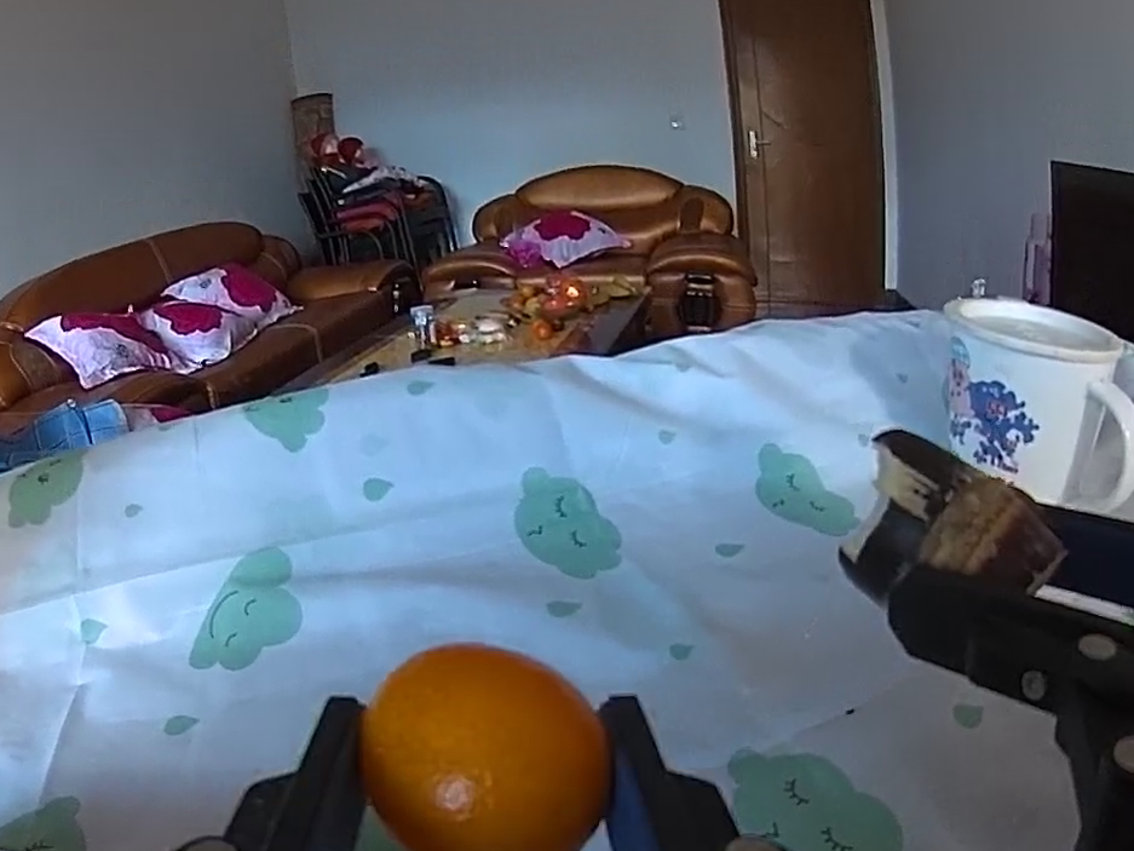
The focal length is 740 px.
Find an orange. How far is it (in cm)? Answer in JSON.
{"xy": [485, 759], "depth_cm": 9.6}
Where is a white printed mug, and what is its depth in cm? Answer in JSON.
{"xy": [1030, 381], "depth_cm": 25.6}
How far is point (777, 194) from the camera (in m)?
3.594
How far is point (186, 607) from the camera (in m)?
0.303
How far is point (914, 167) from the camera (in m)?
3.046
